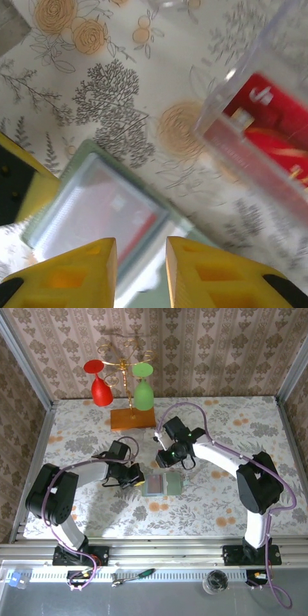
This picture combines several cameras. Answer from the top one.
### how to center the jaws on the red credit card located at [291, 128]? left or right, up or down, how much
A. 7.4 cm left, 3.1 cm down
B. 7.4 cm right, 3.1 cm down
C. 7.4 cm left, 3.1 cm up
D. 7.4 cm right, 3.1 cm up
D

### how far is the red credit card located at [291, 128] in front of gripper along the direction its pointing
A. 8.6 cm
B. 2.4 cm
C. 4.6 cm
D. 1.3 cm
C

